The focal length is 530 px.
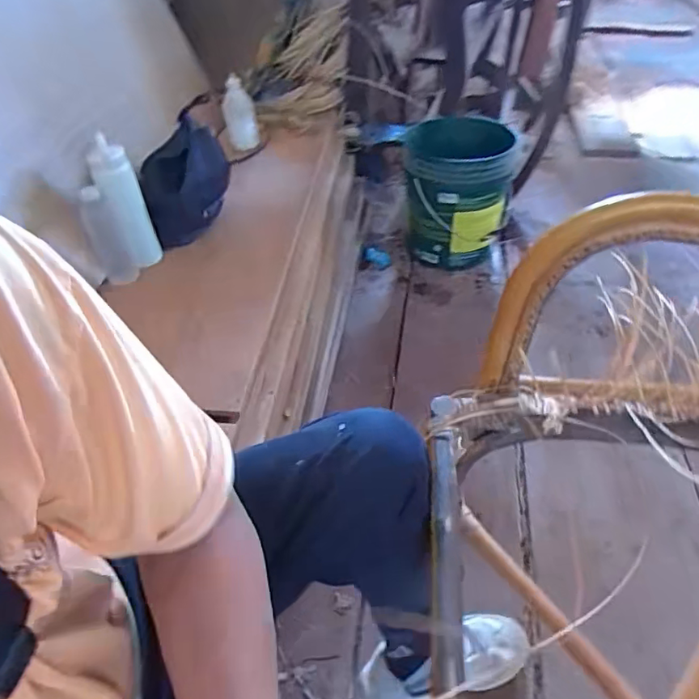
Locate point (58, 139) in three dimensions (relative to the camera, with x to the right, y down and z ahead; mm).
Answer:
(-648, -467, 1178)

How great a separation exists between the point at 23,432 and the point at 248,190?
125.8cm

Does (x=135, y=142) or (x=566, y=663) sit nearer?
(x=566, y=663)

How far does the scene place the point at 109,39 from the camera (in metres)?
1.083

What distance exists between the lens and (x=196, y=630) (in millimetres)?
351

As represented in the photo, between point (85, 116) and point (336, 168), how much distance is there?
602mm

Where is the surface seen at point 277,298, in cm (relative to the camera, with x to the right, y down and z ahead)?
(-13.0, -9.4, 96.5)

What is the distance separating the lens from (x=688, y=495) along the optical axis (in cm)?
92.9

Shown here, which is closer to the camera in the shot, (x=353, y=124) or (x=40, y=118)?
(x=40, y=118)

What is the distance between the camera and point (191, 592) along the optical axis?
36.1cm

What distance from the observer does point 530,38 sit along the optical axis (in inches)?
82.07

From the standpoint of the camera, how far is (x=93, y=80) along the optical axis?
1.123 m

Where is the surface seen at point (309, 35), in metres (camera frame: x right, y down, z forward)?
(-0.108, -0.846, 1.425)

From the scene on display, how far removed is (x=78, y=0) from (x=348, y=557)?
3.724ft

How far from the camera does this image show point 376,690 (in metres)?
0.712

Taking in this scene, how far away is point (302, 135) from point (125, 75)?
439mm

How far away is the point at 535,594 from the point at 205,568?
1.698 feet

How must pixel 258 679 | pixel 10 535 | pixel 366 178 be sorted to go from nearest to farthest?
pixel 10 535 < pixel 258 679 < pixel 366 178

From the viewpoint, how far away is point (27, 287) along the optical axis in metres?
0.214

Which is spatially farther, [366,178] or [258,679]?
[366,178]

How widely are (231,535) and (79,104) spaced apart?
3.753 feet

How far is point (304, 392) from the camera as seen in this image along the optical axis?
3.230 feet

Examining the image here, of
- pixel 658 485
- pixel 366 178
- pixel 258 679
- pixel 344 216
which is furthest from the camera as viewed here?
pixel 366 178
